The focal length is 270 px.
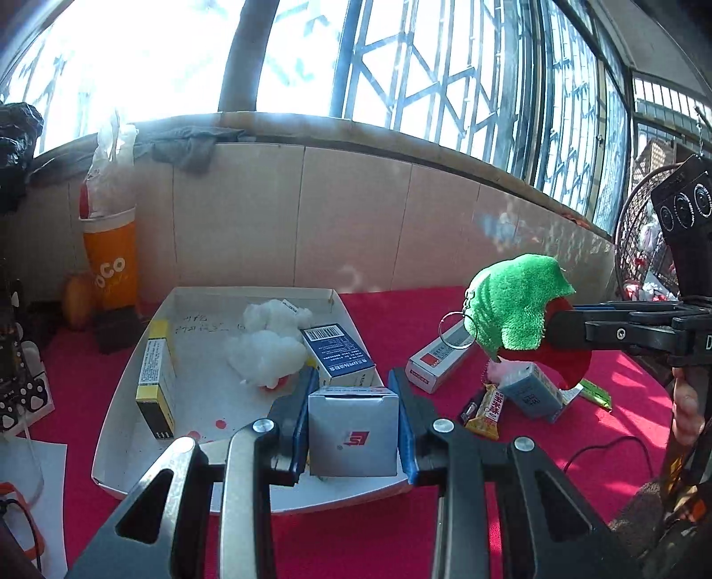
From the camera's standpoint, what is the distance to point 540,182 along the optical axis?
2.770 feet

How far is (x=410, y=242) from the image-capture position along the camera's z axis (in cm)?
52.0

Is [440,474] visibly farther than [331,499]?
No

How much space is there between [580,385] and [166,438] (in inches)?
19.29

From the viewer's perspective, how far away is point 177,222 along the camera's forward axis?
1.089ft

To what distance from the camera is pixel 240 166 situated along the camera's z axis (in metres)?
0.34

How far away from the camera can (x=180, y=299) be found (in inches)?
13.67

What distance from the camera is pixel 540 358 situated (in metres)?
0.11

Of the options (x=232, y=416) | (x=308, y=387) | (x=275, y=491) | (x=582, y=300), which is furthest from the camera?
(x=582, y=300)

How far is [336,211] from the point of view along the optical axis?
0.43m

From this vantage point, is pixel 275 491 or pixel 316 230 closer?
pixel 275 491

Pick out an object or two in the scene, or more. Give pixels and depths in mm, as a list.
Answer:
- white cardboard tray [134,428]: 177 mm
- chili [516,307]: 104 mm
- yellow box [156,388]: 171 mm
- light blue box [530,392]: 242 mm
- small grey box [354,439]: 89 mm
- white plush [267,352]: 236 mm

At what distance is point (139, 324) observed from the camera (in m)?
0.28

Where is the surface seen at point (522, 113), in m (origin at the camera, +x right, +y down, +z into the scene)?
(0.576, -0.638, 0.628)

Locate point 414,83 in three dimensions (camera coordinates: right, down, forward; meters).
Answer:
(0.173, -0.605, 0.566)

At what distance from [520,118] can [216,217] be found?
96.4 cm

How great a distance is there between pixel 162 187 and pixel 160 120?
0.11 metres

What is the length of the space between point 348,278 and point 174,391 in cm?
35.0
